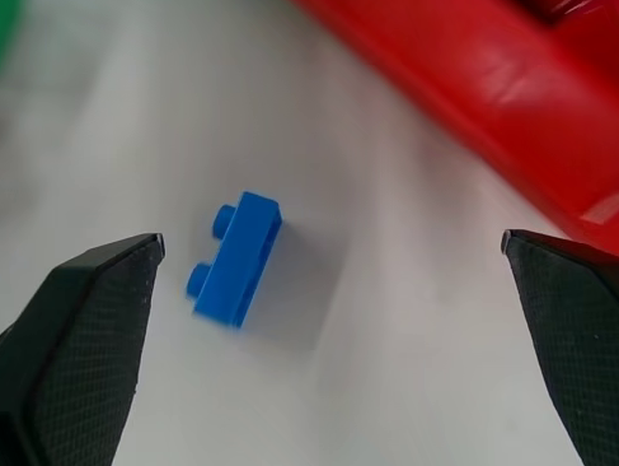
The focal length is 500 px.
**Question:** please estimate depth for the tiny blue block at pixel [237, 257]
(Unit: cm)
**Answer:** 12.6 cm

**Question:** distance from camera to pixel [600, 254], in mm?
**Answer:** 80 mm

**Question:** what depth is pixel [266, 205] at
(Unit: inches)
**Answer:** 5.1 in

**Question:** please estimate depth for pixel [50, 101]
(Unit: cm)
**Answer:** 15.0 cm

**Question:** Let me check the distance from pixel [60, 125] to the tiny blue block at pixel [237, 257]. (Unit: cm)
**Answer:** 7.1 cm

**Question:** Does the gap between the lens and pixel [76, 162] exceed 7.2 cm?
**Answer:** Yes

